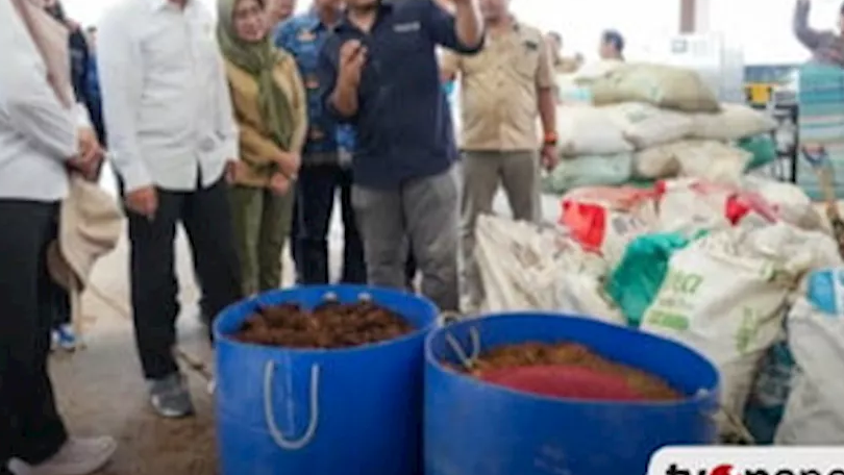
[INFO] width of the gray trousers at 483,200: 0.42 m
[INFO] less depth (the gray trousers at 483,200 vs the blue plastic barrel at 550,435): The blue plastic barrel
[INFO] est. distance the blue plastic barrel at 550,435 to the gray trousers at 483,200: 2.78 m
